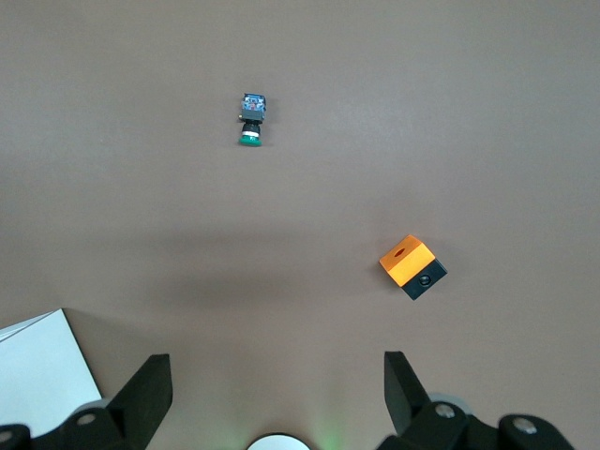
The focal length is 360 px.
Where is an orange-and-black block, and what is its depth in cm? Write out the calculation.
Position in the image: (409, 262)
Edges: (394, 246), (430, 286)
Size in the image = sqrt((430 - 394)**2 + (286 - 246)**2) = 54 px
True size ~ 9.0 cm
Depth = focal length * true size / size in the image = 360 * 9.0 / 54 = 60.0 cm
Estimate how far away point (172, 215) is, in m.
0.64
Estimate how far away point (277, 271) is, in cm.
65.2
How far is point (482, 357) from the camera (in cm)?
67.1
